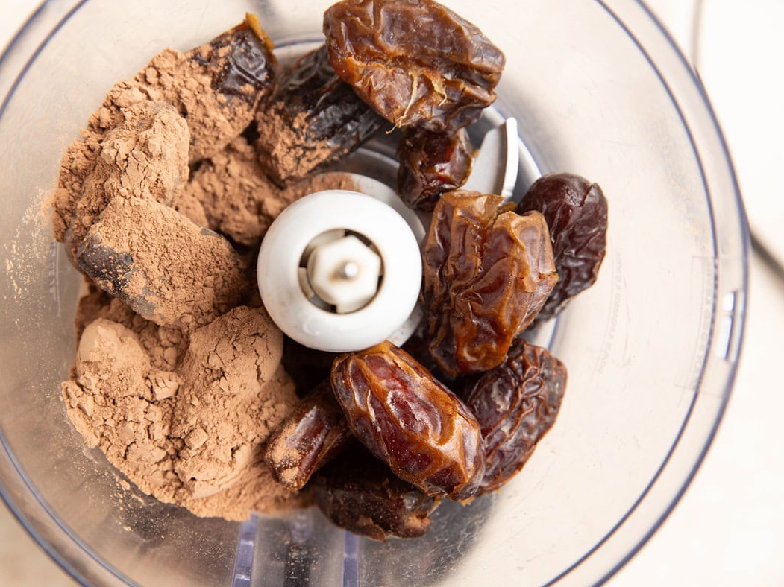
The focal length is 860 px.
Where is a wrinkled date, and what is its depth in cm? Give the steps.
Position in the image: (483, 280)
Endpoints: (468, 372), (494, 196)
Span in pixels = √((494 − 468)² + (372 − 196)²) = 178 px
Actual span ≈ 4.1 cm
Distance from the camera = focal length × actual span ÷ span in pixels = 860 × 4.1 ÷ 178 = 19.8 cm
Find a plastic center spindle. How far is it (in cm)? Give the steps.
Position in the image: (341, 272)
Endpoints: (259, 261), (420, 281)
Span in pixels = √((420 − 259)² + (281 − 261)²) = 162 px
Actual span ≈ 3.7 cm
Distance from the camera = focal length × actual span ÷ span in pixels = 860 × 3.7 ÷ 162 = 19.6 cm
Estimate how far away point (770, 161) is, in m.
0.256
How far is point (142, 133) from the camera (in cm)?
19.0
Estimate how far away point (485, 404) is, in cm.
21.0
